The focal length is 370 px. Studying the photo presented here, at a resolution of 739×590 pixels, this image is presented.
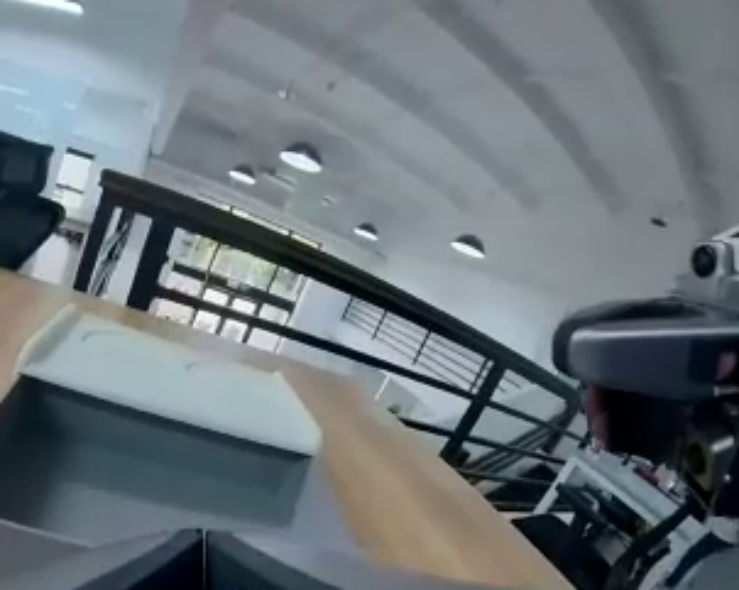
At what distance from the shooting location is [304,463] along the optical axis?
0.950 ft

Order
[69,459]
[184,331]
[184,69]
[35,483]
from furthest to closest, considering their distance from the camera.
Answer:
[184,69]
[184,331]
[69,459]
[35,483]

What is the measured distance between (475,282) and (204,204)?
22.398 ft

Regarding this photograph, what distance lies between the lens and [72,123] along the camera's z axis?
381.3 cm

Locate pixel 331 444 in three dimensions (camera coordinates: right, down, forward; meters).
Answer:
(-0.044, 0.212, 0.514)

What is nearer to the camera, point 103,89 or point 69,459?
point 69,459

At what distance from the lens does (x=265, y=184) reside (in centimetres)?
675.3

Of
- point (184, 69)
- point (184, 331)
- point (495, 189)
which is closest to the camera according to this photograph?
point (184, 331)

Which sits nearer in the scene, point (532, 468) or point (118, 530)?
point (118, 530)

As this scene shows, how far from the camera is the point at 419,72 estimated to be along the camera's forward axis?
14.723ft

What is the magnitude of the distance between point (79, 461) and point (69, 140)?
578.1 centimetres

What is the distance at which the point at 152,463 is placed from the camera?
23.5cm

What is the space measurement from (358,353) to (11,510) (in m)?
1.147

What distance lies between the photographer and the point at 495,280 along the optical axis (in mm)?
7162

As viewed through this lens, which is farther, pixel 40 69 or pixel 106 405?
pixel 40 69

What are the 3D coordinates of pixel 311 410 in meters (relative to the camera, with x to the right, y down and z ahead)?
(-0.088, 0.193, 0.609)

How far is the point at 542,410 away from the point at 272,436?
590.5 centimetres

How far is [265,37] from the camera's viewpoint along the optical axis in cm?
430.0

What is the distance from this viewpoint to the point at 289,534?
0.850 feet

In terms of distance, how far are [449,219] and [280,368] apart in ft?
23.577

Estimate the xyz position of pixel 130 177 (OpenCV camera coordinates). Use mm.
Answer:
(-522, -299, 731)

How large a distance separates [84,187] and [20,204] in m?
5.182

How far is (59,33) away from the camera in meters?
3.346
